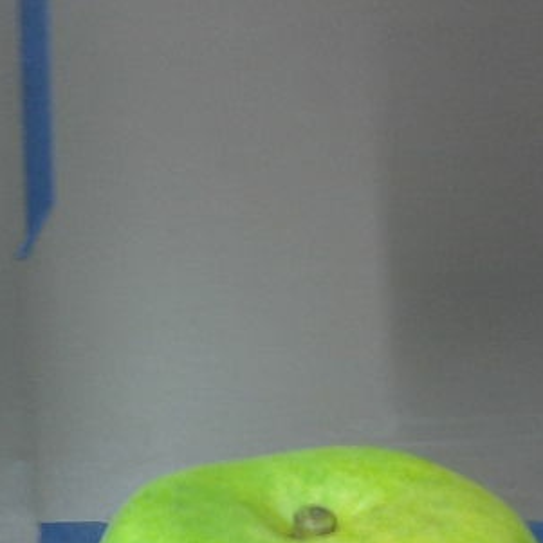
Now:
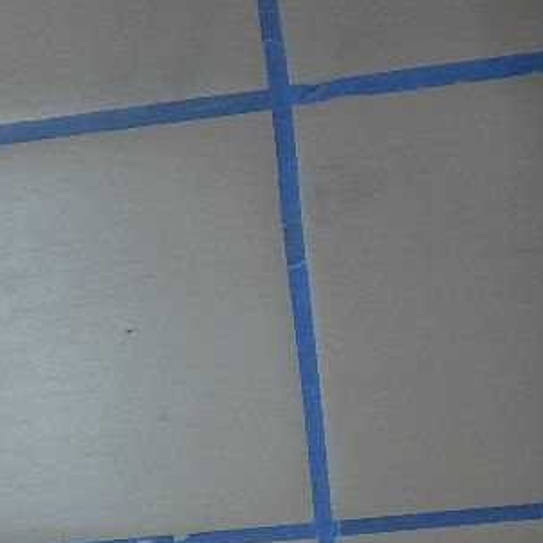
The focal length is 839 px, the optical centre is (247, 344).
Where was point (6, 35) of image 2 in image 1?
[379, 406]
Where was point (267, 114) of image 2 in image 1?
out of view
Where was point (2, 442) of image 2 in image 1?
out of view
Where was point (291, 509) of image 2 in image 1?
out of view
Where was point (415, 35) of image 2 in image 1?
out of view
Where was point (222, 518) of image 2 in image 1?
out of view
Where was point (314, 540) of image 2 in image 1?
out of view
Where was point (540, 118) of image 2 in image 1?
out of view
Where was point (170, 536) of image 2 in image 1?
out of view
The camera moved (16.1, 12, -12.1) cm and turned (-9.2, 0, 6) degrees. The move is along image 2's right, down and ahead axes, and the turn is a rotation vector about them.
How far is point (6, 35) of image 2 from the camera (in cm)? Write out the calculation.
Same point in image 1: (379, 406)
Lens distortion: small
With the camera's turn undone = (379, 406) rotated by (9.2, 0, -6) degrees = (378, 257)
Disparity in x = 378 − 6 = 372 px
Pixels from centre = 378 − 247 = 131 px
Depth = (focal length × move right − pixels from centre × move ahead) ÷ disparity = (839 × 16.1 − 131 × (-12.1)) ÷ 372 = (13507.9 − (-1585.1)) ÷ 372 = 15093 ÷ 372 = 40.6 cm
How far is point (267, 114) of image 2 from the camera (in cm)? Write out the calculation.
Same point in image 1: out of view, so can't triangulate
Estimated depth ≈ 41.1 cm
